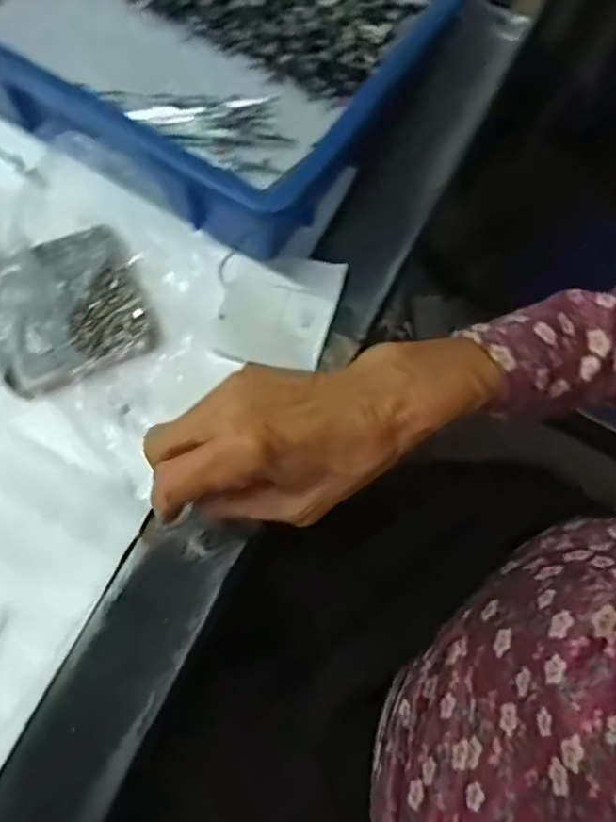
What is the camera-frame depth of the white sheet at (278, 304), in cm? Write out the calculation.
Edges: (217, 273), (343, 288)
Actual span parallel to the image plane ≈ 8.2 cm
Span in the image = √((343 − 217)² + (288 − 273)²) = 127 px
Focal length ≈ 590 px
Distance from the camera = focal length × actual span / span in the image = 590 × 8.2 / 127 = 38.1 cm
